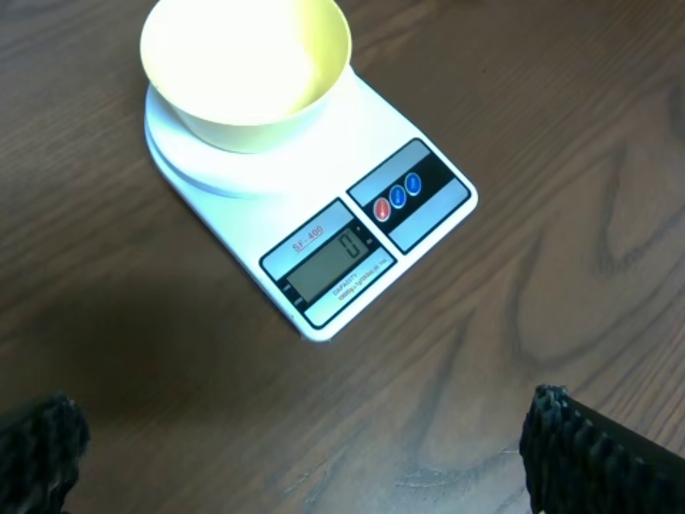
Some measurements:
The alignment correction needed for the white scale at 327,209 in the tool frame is 0.012 m right and 0.028 m down.
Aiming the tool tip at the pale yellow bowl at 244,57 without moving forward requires 0.041 m left and 0.057 m up.
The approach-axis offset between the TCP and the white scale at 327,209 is 0.204 m.
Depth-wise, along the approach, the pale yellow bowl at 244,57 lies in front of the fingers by 0.255 m.
